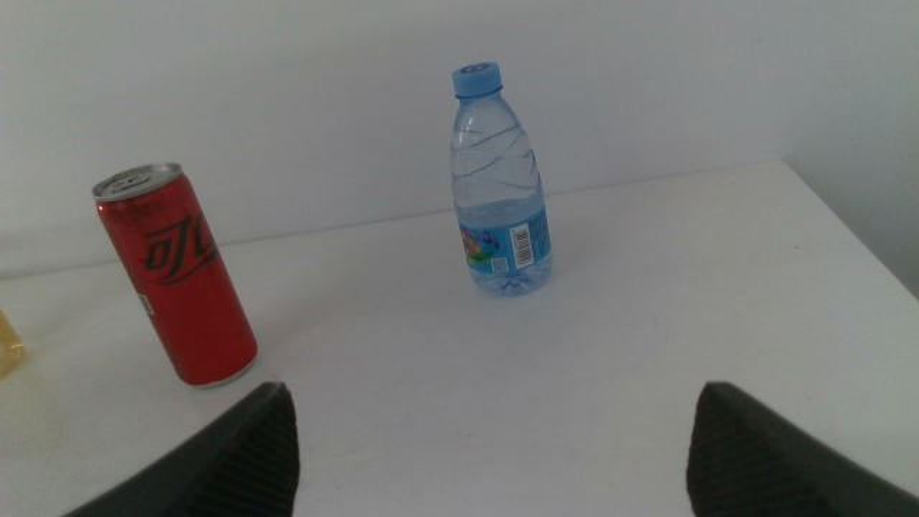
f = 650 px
hand lateral shift for the can = 184 mm left
forward gap from the jaw tips along the approach axis to the can = 280 mm
